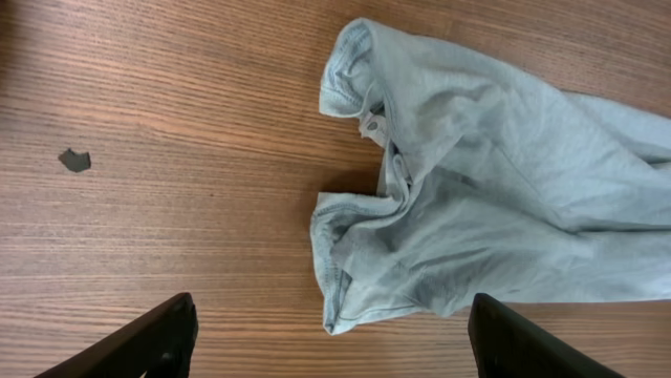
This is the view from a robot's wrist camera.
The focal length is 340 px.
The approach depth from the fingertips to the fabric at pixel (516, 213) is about 16.4 centimeters.
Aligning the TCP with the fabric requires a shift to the right.
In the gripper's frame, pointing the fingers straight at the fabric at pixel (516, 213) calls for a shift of 14.4 centimeters to the right and 6.3 centimeters down.
